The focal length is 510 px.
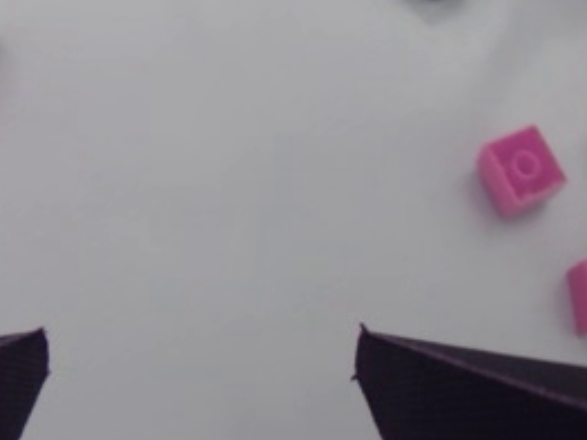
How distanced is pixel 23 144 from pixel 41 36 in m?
0.09

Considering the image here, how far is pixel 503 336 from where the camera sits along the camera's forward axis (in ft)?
0.69

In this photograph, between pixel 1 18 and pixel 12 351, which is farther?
pixel 1 18

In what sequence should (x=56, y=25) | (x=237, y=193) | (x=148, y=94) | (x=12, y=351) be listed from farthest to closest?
(x=56, y=25), (x=148, y=94), (x=237, y=193), (x=12, y=351)

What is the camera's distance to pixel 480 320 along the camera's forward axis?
21.3 cm

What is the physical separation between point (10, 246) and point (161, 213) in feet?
0.29

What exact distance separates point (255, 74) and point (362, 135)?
0.07 m

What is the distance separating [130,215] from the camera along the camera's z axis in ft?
0.80

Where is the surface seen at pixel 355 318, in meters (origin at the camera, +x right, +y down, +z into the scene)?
(0.028, 0.043, 0.218)

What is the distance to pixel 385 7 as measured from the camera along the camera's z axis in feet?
0.90

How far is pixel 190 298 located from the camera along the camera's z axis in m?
0.23

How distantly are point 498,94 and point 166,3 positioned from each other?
20.6 centimetres

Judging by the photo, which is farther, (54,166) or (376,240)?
(54,166)

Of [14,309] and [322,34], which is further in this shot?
[322,34]

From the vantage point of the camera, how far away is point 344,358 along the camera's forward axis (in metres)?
0.21

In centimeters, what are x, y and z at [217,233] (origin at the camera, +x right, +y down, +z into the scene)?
(-3.6, 0.6, 23.6)

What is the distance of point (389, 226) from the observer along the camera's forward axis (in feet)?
0.76

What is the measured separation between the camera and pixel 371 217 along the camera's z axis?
0.766 feet

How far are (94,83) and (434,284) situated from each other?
217 mm

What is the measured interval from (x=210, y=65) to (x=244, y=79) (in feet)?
0.07

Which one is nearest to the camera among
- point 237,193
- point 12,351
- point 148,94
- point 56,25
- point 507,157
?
point 12,351

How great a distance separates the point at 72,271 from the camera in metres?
0.23

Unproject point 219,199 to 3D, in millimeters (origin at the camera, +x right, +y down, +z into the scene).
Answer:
(-35, -10, 242)
